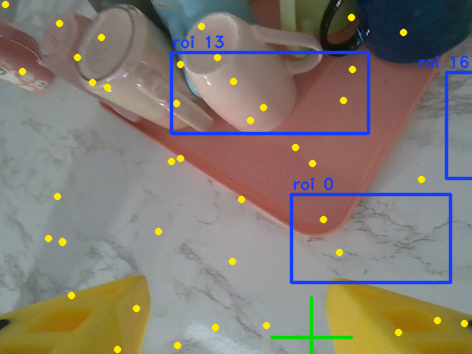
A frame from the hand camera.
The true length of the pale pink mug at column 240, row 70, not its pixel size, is 12 cm.
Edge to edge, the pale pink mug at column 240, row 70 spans 8 cm.
